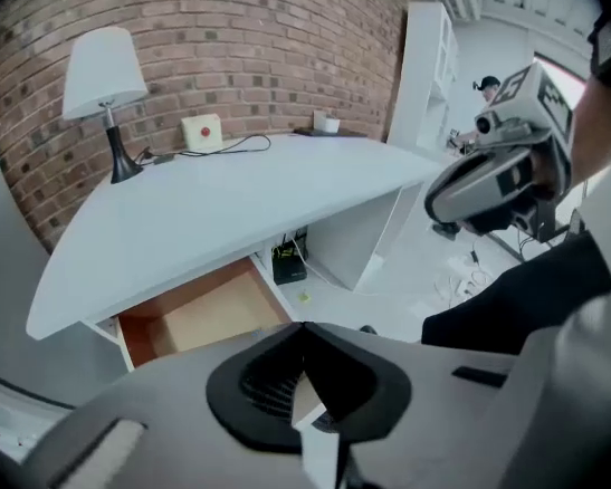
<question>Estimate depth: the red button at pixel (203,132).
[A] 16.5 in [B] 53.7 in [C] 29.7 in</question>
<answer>[A]</answer>
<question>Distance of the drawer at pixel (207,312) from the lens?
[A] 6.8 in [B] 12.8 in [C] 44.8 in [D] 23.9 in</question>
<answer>[B]</answer>
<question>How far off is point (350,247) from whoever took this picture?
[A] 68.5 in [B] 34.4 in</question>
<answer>[B]</answer>
